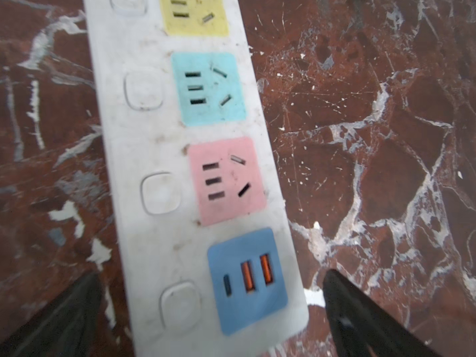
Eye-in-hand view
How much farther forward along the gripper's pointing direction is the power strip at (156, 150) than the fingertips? 1.0 inches
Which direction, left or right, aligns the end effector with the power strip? left
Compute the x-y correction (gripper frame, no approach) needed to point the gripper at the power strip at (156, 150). left: 0.9 inches; up: 1.8 inches
